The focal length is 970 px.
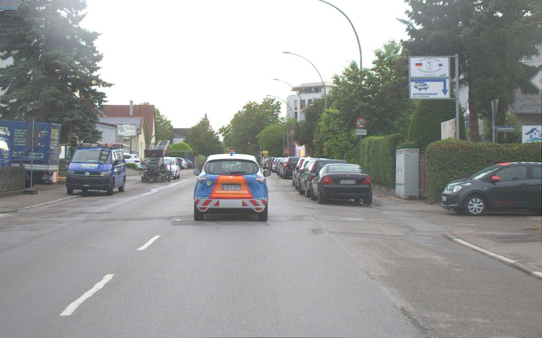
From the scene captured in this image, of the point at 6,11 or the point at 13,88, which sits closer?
the point at 13,88

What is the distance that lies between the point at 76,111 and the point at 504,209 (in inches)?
1160

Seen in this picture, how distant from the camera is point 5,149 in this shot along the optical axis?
37288 millimetres

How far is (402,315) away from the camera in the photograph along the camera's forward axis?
9219 mm

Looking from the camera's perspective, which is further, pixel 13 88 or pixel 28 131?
pixel 13 88

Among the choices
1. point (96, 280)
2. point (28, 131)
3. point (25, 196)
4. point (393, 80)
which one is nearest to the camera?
point (96, 280)

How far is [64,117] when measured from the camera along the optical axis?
164 feet

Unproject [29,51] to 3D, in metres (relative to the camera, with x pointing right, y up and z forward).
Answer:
(-15.12, 7.12, 60.93)

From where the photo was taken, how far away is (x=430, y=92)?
30.0m

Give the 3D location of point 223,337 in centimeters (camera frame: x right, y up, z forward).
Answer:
(-38, -142, 804)

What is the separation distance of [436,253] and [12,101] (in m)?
39.3

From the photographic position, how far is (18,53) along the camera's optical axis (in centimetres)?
5134

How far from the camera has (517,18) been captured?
103 feet

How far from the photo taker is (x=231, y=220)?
2184 cm

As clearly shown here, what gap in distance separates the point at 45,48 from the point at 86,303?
44.0 meters

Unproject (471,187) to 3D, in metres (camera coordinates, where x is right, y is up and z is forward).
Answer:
(5.44, -0.58, 25.97)

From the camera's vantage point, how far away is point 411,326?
869 cm

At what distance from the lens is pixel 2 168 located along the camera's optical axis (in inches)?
1349

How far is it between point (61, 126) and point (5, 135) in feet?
19.2

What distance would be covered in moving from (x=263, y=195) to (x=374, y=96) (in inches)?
1195

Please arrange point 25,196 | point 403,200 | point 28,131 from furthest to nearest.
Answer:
point 28,131 > point 25,196 > point 403,200

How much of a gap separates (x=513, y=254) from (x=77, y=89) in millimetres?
38631
